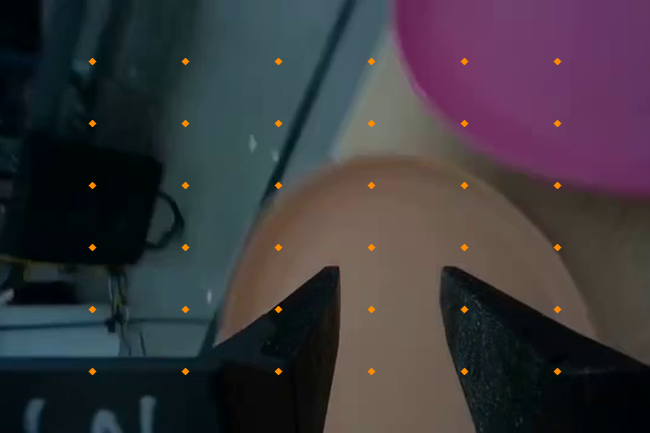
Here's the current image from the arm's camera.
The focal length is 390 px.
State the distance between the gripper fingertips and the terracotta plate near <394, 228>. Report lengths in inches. around 3.1 inches
